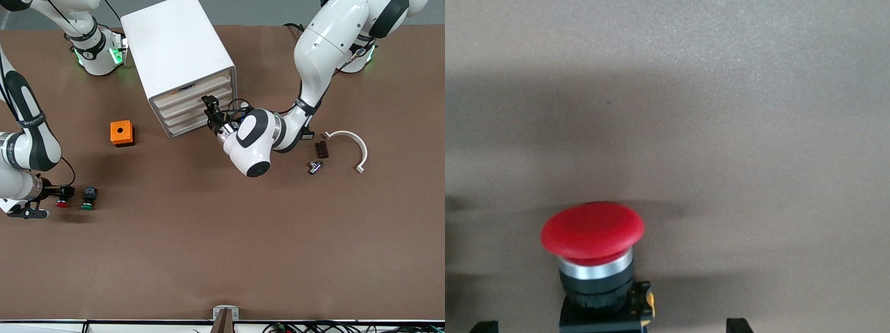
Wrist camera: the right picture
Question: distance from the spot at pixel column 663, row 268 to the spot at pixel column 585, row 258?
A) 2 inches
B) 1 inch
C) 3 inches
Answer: A

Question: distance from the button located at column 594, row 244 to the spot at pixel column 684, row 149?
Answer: 2 inches

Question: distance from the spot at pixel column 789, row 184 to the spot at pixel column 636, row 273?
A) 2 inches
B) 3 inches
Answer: B

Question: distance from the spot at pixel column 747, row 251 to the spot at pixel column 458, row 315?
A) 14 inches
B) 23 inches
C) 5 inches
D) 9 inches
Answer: C

